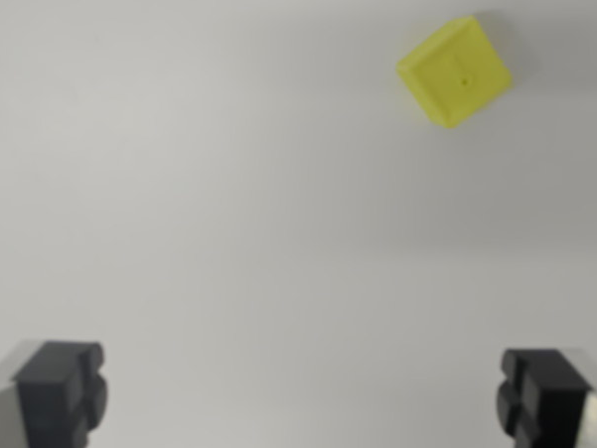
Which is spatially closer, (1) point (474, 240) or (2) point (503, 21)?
(2) point (503, 21)

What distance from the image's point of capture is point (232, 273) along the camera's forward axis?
1.473ft

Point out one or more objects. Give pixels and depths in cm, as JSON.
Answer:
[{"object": "yellow cube", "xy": [455, 73], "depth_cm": 34.9}]

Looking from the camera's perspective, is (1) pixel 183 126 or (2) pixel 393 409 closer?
(1) pixel 183 126

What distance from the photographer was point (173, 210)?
43.1cm

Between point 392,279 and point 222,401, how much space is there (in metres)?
0.204

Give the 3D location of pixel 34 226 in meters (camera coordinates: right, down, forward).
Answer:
(-0.225, 0.003, 0.436)

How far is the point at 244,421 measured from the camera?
1.630 feet

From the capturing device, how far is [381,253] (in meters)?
0.443

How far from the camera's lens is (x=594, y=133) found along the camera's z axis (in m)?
0.409

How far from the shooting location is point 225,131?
41.1 cm

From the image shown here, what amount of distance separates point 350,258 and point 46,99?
280 millimetres

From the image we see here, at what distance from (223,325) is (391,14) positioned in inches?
11.81

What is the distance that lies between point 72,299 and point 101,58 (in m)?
0.212

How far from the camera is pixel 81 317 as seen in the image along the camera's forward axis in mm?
462

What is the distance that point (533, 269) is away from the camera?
447 millimetres

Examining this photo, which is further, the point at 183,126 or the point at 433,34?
the point at 183,126

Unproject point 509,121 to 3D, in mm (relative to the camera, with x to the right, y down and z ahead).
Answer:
(171, -83, 407)
